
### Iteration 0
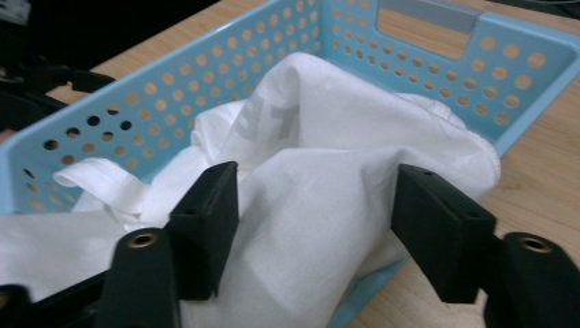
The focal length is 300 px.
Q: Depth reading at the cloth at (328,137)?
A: 4.2 inches, roughly.
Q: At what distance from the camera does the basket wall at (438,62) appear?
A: That's 9.0 inches.

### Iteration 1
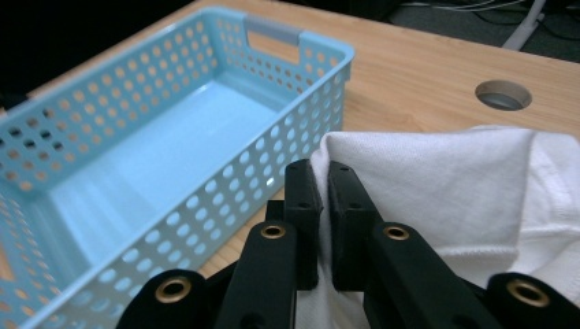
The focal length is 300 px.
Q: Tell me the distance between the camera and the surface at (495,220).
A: Looks like 5.6 inches.
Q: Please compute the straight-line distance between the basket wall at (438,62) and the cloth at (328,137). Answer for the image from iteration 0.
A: Roughly 6.8 inches in a straight line.
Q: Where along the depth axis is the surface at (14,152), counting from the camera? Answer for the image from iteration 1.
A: The depth is 10.6 inches.
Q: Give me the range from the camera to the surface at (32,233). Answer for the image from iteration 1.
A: I'd estimate 10.1 inches.
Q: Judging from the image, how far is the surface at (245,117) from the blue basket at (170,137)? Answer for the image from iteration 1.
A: Close to 3.4 inches.
